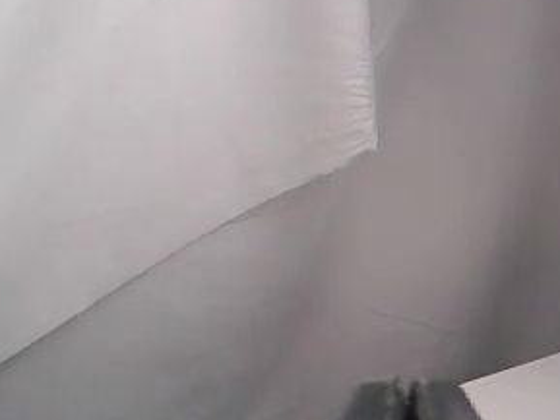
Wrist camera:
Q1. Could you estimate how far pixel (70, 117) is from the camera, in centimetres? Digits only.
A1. 84.5

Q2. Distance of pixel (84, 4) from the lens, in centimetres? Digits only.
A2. 83.3

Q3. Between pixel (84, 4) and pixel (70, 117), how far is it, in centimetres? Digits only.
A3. 9.4

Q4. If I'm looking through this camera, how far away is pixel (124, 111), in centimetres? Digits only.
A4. 86.6

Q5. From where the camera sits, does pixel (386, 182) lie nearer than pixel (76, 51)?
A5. no

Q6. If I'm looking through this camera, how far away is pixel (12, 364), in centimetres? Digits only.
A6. 86.9

